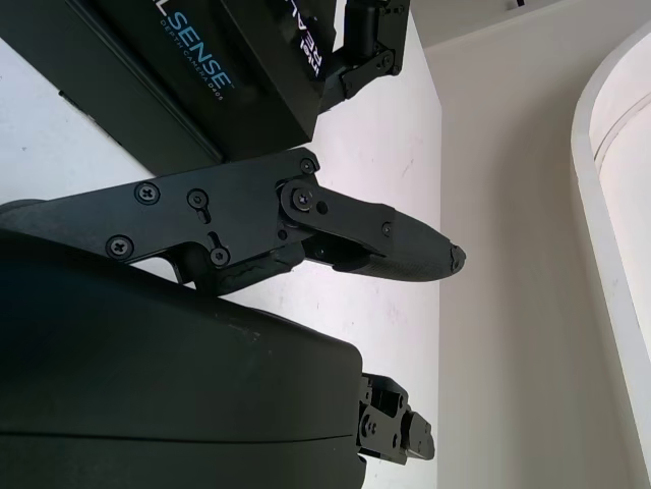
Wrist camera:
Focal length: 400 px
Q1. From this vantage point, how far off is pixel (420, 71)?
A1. Roughly 0.715 meters.

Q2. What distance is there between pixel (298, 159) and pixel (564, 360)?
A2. Estimated: 0.566 meters.

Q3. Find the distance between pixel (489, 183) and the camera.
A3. 0.691 meters, roughly.

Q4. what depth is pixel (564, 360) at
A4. That's 0.526 meters.

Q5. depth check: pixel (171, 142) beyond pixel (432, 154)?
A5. no

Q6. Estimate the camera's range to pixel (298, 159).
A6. It's roughly 0.087 meters from the lens.

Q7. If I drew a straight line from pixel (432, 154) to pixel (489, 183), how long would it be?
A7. Roughly 0.111 meters in a straight line.

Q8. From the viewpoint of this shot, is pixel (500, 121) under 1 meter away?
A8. yes

